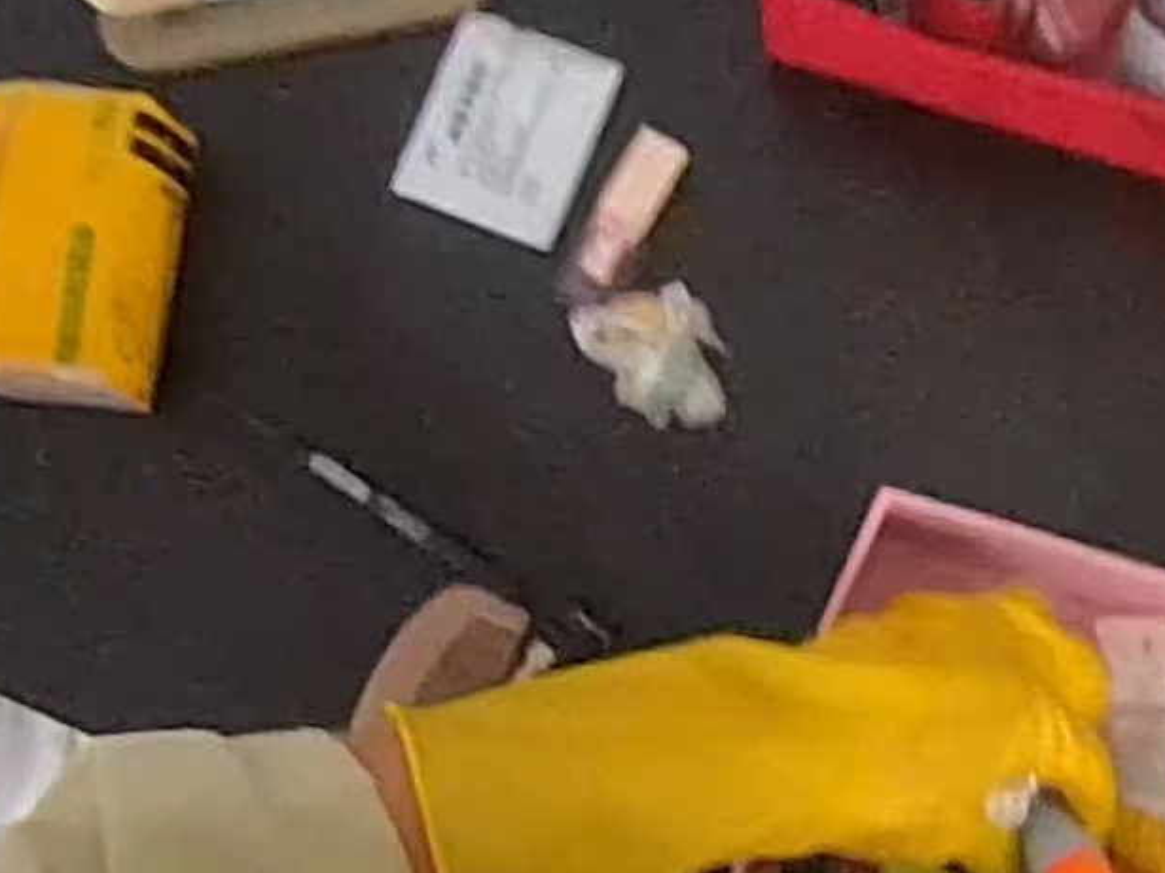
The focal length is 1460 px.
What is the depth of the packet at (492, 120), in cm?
60.2
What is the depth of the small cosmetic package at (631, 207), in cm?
58.4
